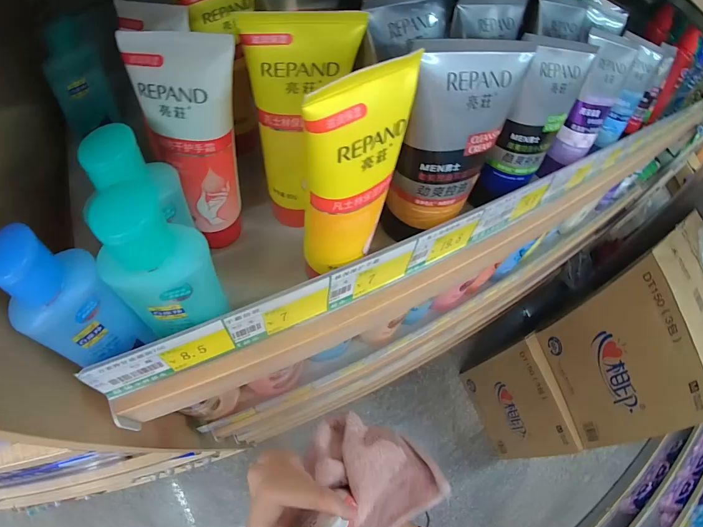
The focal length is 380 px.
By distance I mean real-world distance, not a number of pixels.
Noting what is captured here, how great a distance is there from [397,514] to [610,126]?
380 millimetres

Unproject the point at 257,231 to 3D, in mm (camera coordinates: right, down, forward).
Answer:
(-59, -20, 236)

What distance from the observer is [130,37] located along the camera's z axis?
0.113m

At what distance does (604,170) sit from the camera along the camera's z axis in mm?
310

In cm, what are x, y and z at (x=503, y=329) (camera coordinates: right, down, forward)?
(76.4, 32.3, 178.3)

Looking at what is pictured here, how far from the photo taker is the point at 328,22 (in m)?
0.135

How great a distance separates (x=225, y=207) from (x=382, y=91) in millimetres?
112

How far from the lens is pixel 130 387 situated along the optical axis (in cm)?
17.1

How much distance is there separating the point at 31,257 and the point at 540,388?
4.241 feet

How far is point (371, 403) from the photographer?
4.736ft

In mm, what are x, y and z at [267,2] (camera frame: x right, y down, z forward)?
(-52, -188, 223)

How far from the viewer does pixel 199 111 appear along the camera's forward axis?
136mm

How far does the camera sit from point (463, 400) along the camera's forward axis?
4.841ft

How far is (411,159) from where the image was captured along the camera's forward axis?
0.189 metres

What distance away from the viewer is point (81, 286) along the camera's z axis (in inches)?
4.62

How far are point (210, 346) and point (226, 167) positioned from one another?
3.57 inches
